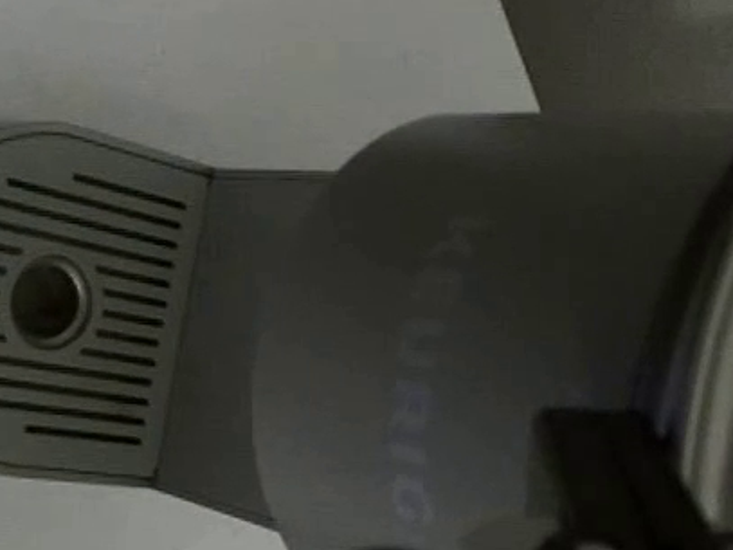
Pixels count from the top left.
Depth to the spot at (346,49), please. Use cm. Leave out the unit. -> 53.4
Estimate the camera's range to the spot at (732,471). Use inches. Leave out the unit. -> 7.5
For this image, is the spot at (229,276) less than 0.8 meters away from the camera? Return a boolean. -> true
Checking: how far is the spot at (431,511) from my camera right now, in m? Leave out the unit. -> 0.247
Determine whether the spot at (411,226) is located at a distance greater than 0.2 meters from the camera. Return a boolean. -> true
